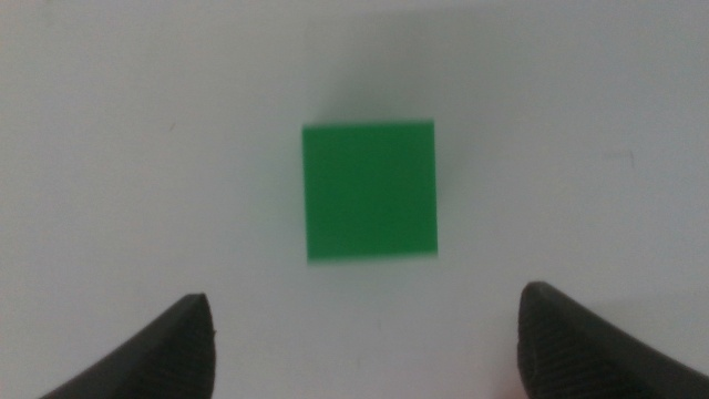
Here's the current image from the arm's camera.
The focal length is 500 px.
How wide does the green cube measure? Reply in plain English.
The physical width of the green cube comes out to 5.2 centimeters.
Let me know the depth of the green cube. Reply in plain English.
Seen from the camera, the green cube lies at a depth of 18.4 centimeters.
